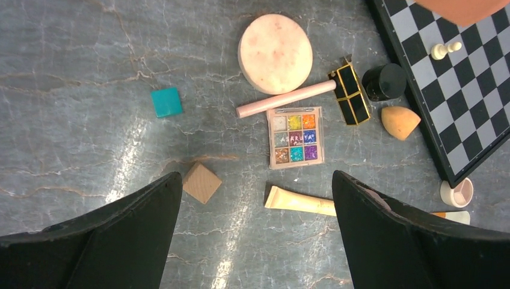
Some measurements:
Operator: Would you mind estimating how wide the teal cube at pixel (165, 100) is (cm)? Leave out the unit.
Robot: 2.5
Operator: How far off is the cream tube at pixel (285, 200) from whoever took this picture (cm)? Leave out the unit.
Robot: 30.7
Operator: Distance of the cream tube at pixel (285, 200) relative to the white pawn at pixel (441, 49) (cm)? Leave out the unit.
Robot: 29.2
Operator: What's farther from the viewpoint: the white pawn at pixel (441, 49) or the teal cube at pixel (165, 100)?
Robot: white pawn
